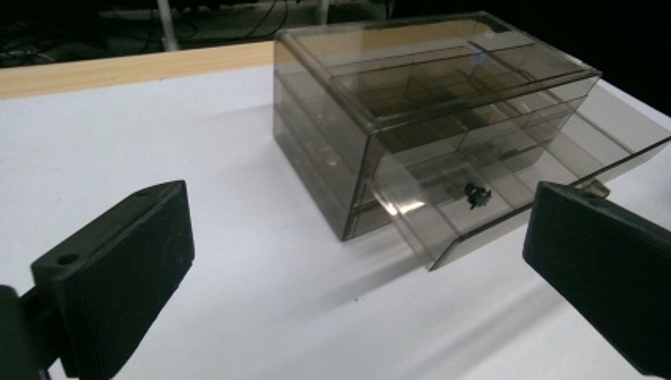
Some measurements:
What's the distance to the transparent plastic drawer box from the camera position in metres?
0.221
